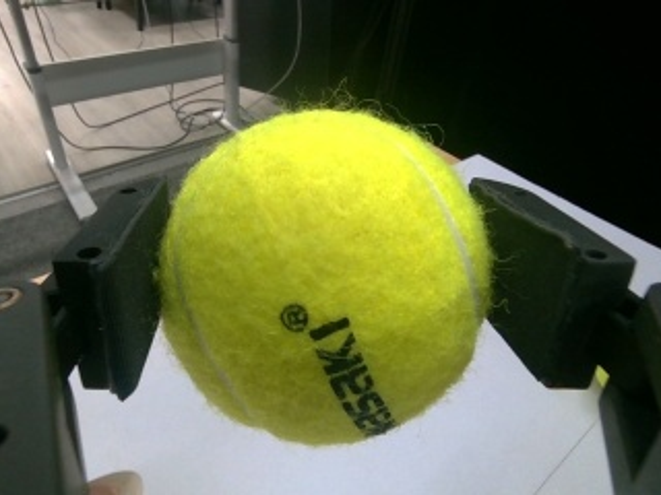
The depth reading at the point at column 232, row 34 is 70.0 in.
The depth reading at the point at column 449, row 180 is 3.5 in.
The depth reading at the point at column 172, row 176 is 67.7 in.
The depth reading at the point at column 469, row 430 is 13.2 in.
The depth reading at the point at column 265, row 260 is 3.0 in.
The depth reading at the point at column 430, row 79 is 58.1 in.
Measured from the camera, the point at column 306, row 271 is 3.0 in away.
